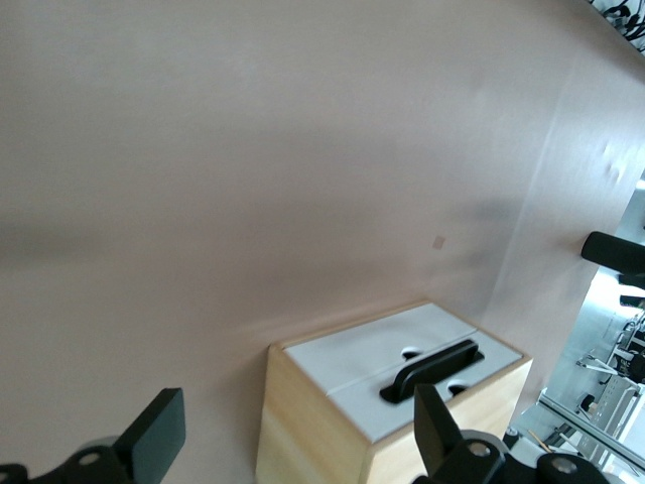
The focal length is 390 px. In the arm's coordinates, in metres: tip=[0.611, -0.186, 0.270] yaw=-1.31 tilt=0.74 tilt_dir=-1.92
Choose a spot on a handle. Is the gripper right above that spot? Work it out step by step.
Handle: pixel (432, 368)
Spot straight below the gripper: (136, 206)
Error right in the picture: about 0.260 m
Error up in the picture: about -0.234 m
Picture right, in the arm's axes = (cos(yaw), sin(yaw)) = (cos(-1.31), sin(-1.31)) = (0.258, -0.966)
Picture up, in the arm's axes = (-sin(yaw), cos(yaw)) = (0.966, 0.258)
Move = error right * picture right + error up * picture up = 0.260 * (0.258, -0.966) + (-0.234) * (0.966, 0.258) = (-0.159, -0.312) m
Target = tip + move = (0.611, -0.186) + (-0.159, -0.312) = (0.452, -0.498) m
Distance to move = sqrt((-0.159)^2 + (-0.312)^2) = 0.350 m
Lined up (within 0.02 m)? 0.350 >= 0.02, so no
